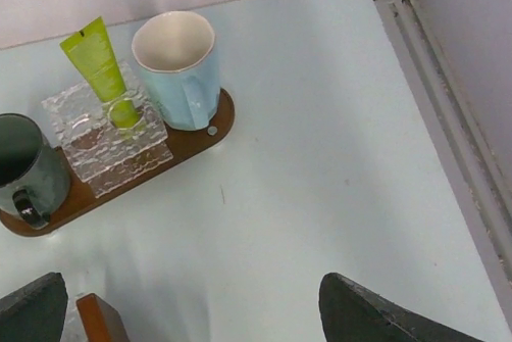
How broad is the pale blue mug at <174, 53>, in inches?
3.0
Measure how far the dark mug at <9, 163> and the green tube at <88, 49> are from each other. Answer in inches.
6.7
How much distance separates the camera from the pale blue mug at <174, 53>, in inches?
18.7
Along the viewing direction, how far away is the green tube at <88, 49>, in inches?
15.9
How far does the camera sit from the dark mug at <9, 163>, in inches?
19.5
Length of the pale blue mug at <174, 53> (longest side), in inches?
4.7
